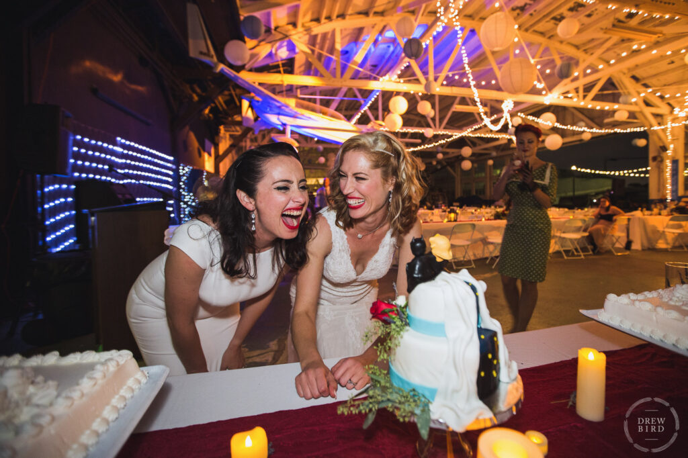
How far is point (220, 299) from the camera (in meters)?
1.71

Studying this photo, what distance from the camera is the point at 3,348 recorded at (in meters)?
3.04

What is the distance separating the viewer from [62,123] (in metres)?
3.36

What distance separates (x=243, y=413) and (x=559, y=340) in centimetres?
136

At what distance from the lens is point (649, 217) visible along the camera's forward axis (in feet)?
28.9

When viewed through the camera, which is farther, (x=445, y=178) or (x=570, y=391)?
(x=445, y=178)

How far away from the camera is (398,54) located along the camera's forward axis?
9961 millimetres

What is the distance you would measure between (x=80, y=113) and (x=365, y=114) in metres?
15.6

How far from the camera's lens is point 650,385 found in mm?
1061

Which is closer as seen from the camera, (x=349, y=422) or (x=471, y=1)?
(x=349, y=422)

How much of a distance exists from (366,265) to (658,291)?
1.44 m

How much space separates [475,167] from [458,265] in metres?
19.0

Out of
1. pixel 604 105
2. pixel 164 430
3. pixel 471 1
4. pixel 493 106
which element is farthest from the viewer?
pixel 493 106

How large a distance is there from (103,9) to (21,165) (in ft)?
10.7

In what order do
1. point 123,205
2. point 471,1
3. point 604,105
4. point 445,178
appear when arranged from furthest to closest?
point 445,178 → point 604,105 → point 471,1 → point 123,205

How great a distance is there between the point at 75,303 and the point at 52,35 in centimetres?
328

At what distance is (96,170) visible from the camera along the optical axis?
190 inches

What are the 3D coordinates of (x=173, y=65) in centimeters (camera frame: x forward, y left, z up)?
(787, 428, 411)

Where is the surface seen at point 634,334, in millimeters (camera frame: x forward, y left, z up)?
(1176, -1091, -397)

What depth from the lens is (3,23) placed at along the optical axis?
11.2 feet

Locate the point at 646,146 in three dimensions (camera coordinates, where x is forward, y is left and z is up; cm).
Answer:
(1725, -1668, 454)

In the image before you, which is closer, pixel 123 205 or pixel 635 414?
pixel 635 414

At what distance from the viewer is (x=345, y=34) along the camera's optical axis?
8.58 meters
